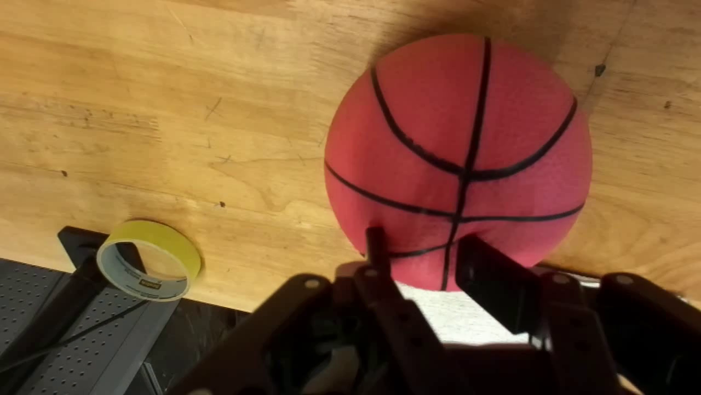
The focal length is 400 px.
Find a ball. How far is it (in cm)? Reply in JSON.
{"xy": [458, 152], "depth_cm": 14.5}
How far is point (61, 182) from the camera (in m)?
0.345
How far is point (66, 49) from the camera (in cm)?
25.9
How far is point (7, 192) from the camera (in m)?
0.366
